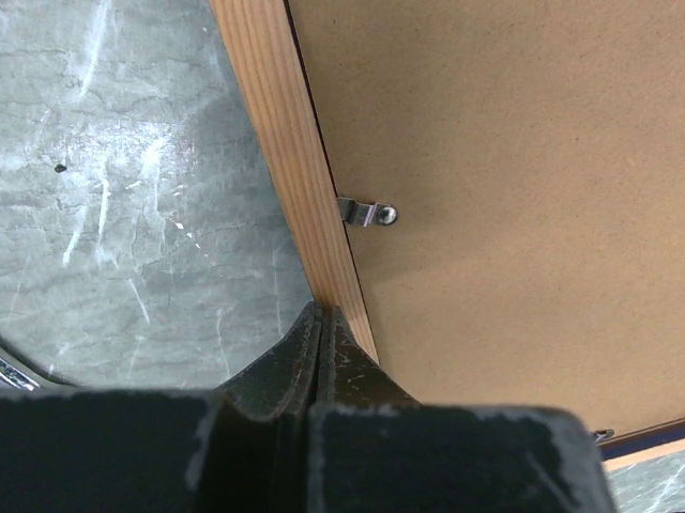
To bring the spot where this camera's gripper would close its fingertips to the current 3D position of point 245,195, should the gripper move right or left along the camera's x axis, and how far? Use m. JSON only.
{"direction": "left", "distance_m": 0.025}

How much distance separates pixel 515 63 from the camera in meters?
0.124

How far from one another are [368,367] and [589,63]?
10.4 centimetres

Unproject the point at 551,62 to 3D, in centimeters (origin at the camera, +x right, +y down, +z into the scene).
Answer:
(5.7, -5.3, 12.5)

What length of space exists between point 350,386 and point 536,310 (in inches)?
4.97

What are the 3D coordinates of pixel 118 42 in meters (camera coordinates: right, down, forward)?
(-0.054, -0.052, 0.112)

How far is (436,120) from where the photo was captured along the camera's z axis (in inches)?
5.14

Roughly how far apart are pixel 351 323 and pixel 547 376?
11.4cm

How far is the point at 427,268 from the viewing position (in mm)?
162

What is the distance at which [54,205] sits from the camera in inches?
5.26

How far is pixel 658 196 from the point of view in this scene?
157 mm

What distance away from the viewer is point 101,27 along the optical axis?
0.109 meters

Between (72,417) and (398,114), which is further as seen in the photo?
(398,114)

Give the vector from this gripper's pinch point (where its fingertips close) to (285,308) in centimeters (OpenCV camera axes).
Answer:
(-1.6, 0.1, 2.3)

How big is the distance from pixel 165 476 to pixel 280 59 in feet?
0.313

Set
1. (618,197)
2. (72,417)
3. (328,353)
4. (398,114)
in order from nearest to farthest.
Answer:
(72,417)
(328,353)
(398,114)
(618,197)

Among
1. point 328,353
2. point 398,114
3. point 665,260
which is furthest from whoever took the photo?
point 665,260

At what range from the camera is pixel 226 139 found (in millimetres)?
130

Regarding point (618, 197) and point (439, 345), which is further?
point (439, 345)

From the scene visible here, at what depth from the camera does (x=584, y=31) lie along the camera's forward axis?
121 millimetres

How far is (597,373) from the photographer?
0.712 ft

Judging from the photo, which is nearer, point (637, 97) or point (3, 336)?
point (637, 97)

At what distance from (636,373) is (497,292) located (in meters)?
0.108

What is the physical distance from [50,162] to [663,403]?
29.8 cm

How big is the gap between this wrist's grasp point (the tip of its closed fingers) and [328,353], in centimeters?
4.9

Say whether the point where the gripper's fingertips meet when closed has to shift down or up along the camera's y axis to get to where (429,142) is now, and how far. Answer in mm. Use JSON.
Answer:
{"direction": "up", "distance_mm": 52}

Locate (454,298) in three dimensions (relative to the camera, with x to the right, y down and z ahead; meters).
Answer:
(0.042, 0.016, 0.172)
